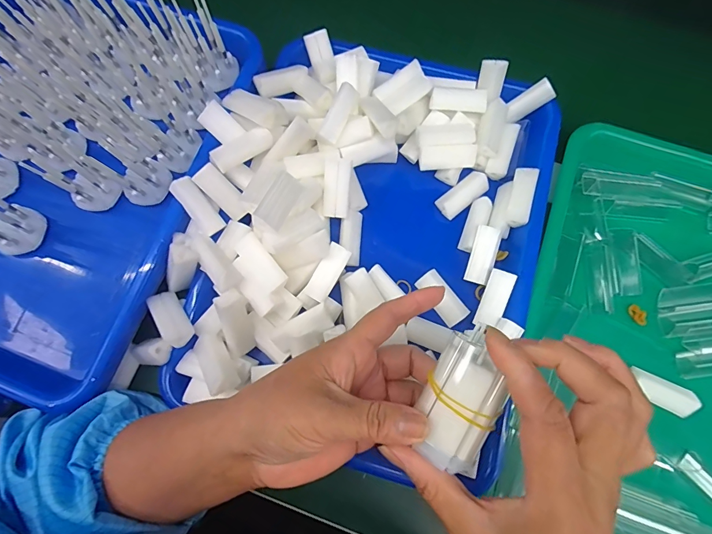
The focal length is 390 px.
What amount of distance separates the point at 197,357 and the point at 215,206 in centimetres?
11.5

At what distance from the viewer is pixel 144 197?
12.39 inches

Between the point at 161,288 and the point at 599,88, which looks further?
the point at 599,88

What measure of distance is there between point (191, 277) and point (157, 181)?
0.08 metres

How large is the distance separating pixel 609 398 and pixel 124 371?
314 mm

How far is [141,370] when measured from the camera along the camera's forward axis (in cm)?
31.0

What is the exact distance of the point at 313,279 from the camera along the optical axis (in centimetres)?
29.3

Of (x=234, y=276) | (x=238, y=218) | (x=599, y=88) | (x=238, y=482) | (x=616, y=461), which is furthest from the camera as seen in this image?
(x=599, y=88)

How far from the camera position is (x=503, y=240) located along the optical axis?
31.7 cm

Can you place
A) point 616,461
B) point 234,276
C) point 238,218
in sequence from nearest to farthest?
point 616,461 < point 234,276 < point 238,218

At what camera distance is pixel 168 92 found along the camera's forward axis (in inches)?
12.15

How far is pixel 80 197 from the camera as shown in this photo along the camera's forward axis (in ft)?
0.99

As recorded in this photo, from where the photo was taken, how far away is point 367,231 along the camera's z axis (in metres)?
0.33

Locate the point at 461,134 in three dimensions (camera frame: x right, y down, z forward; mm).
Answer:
(85, -107, 311)

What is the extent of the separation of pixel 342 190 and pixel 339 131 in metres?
0.05

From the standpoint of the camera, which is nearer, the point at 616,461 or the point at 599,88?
the point at 616,461

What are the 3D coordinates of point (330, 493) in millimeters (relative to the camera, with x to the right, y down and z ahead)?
(-20, 169, 289)

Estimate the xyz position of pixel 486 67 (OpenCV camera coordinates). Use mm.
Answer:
(107, -165, 320)

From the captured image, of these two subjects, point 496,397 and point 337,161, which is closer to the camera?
point 496,397

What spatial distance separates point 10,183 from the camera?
32.7 centimetres

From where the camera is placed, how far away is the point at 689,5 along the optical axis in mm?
1127

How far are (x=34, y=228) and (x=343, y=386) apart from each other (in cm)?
28.4

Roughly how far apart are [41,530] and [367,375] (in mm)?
213
